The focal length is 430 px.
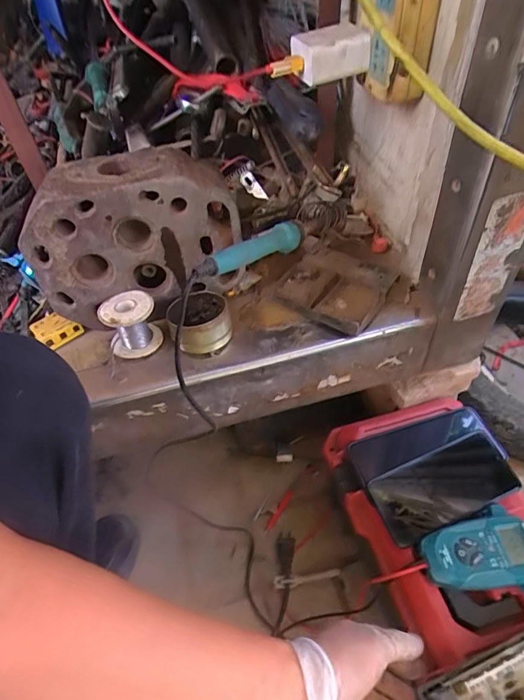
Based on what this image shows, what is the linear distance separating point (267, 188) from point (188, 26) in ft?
1.171

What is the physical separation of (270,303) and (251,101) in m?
0.248

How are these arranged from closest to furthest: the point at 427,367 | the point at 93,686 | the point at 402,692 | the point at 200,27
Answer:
the point at 93,686, the point at 402,692, the point at 427,367, the point at 200,27

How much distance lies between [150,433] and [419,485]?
54.2 cm

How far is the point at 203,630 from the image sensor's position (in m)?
0.302

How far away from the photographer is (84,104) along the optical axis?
60.4cm

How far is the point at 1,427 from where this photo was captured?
26.7cm

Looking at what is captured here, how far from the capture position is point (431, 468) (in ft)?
2.387

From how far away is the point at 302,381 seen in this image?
0.484 m

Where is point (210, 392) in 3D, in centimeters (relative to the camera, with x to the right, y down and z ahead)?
(-5.5, 4.6, 46.0)

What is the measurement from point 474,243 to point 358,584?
0.445m

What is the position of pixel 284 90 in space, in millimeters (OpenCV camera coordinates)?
(25, -291, 481)

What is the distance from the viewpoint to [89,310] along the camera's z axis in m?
0.459

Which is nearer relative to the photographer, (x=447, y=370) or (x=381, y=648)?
(x=381, y=648)

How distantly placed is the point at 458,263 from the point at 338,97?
0.287 meters

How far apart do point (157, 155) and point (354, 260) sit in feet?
0.780

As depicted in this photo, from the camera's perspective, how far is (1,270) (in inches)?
21.23

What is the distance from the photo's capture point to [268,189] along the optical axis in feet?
1.826

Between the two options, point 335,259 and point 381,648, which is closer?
point 381,648

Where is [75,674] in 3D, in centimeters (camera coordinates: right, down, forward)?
(-11.2, 19.5, 25.8)

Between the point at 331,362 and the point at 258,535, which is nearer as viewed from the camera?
the point at 331,362

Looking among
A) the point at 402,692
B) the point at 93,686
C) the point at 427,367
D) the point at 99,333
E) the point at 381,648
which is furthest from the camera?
the point at 427,367

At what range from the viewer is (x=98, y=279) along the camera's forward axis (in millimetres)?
448
